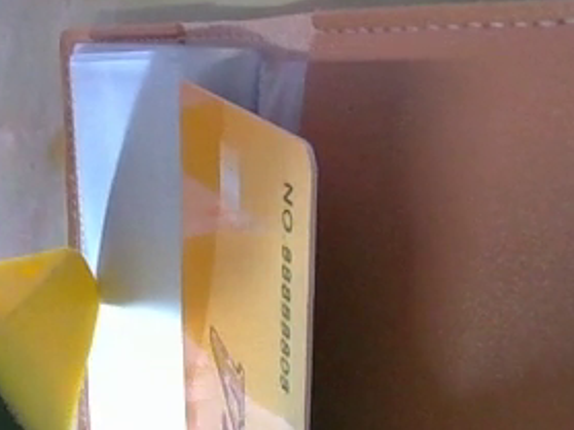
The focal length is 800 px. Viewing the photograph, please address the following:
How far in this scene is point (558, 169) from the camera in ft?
0.271

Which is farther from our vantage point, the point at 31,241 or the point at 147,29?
the point at 31,241

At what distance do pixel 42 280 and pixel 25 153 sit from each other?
102 mm

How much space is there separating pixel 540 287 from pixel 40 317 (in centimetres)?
10.0

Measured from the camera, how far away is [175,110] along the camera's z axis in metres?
0.135

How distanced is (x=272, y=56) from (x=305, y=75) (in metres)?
0.010

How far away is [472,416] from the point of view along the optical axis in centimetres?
9.4

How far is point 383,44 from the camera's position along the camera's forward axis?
4.09 inches

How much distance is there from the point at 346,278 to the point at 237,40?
1.82 inches

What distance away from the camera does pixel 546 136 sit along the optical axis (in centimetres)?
8.4

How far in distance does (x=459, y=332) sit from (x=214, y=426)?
4.5 centimetres

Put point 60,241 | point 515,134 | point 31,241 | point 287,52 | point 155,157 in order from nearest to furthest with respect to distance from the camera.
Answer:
1. point 515,134
2. point 287,52
3. point 155,157
4. point 60,241
5. point 31,241

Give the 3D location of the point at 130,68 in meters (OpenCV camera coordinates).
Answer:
(-0.029, -0.027, 0.149)

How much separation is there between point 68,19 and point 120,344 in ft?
0.299

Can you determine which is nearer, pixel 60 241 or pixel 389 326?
pixel 389 326

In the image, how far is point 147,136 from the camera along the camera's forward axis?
5.77 inches

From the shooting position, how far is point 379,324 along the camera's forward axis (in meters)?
0.107

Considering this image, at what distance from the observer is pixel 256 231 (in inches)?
4.04

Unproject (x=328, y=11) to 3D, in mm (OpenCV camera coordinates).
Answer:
(6, -29, 116)

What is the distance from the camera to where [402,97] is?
0.332ft

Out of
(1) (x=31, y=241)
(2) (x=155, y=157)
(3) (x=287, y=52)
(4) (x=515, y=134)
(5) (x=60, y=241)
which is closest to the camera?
(4) (x=515, y=134)

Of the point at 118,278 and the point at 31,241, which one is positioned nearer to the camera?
the point at 118,278

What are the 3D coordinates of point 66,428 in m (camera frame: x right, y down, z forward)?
(-0.043, 0.042, 0.157)
